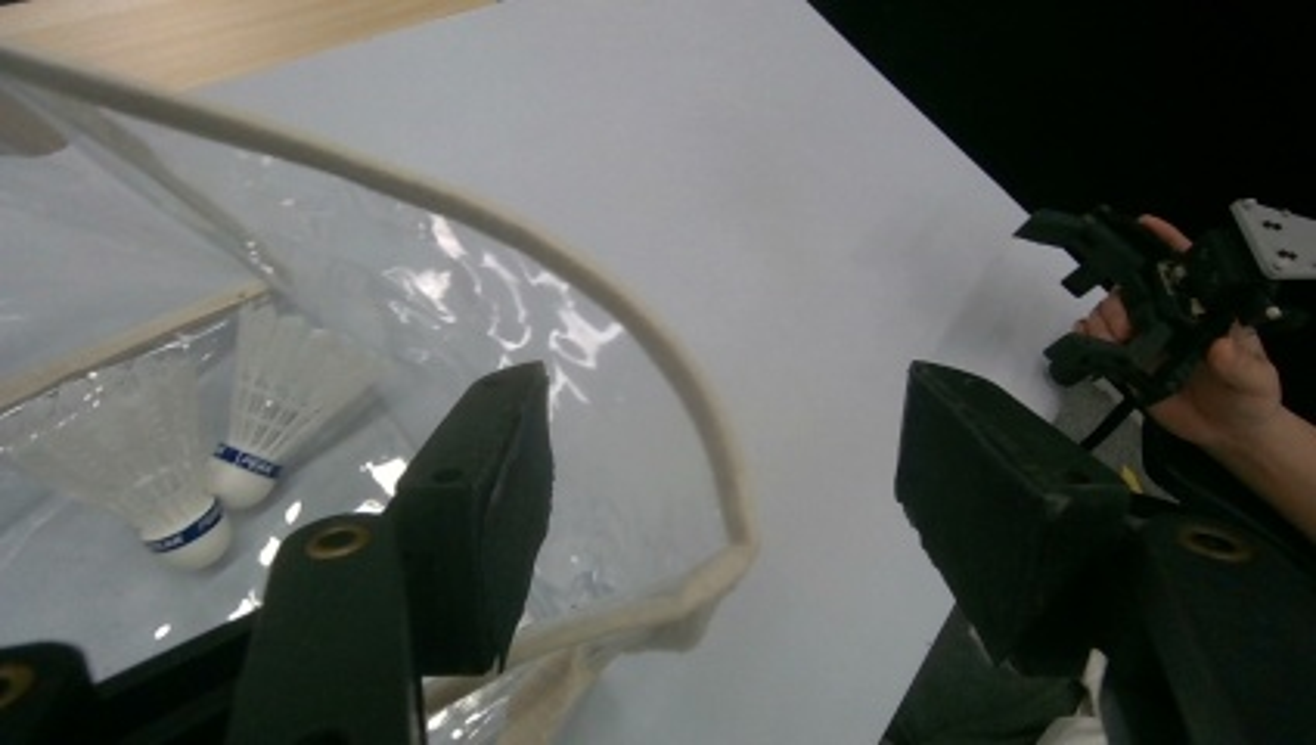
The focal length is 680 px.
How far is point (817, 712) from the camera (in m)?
0.34
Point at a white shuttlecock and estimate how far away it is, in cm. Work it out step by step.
Pixel: (308, 374)
Opposite edges: (228, 504), (315, 329)
Apparent size = √((315 − 228)² + (504 − 329)²) = 195 px
Physical size ≈ 7.8 cm
Distance from the camera = focal length × physical size / apparent size = 680 × 7.8 / 195 = 27.2 cm
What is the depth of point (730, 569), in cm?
11.9
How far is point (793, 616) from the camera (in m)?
0.36
